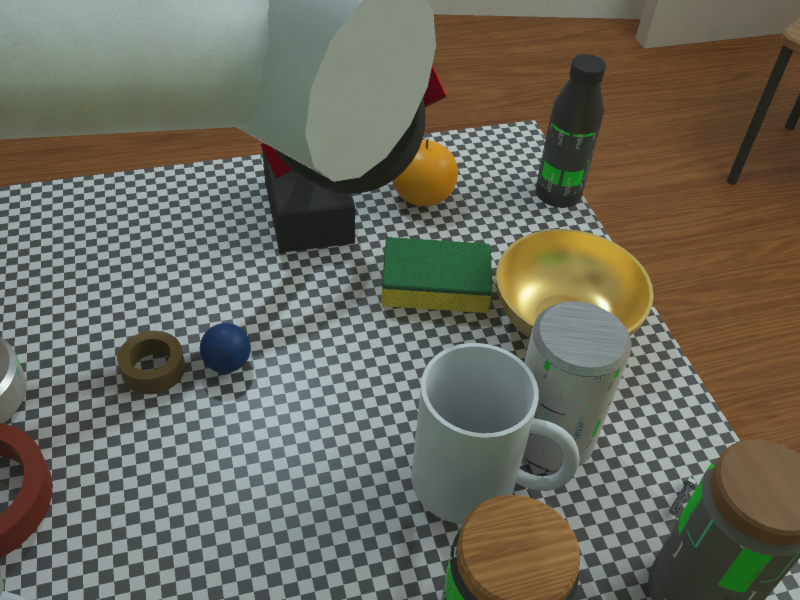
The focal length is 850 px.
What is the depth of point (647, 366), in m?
0.710
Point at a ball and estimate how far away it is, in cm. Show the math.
Location: (225, 347)
Opposite edges: (200, 348), (250, 348)
Apparent span = 250 − 200 = 50 px
True span ≈ 3.8 cm
Depth = focal length × true span / apparent span = 850 × 3.8 / 50 = 64.6 cm
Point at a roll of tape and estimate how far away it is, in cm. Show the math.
Location: (155, 376)
Opposite edges: (120, 371), (182, 353)
Apparent span = √((182 − 120)² + (371 − 353)²) = 65 px
True span ≈ 4.8 cm
Depth = focal length × true span / apparent span = 850 × 4.8 / 65 = 62.8 cm
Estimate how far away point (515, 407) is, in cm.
59.2
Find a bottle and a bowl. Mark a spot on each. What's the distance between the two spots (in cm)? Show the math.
Bottle: pixel (572, 134), depth ≈ 78.1 cm
Bowl: pixel (571, 277), depth ≈ 76.3 cm
Gap across the image ≈ 13.2 cm
Depth gap = 78.1 − 76.3 = 1.8 cm
Straight-line distance = √(gap across the image² + depth gap²) = √(13.2² + 1.8²) = 13.3 cm
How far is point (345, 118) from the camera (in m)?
0.314
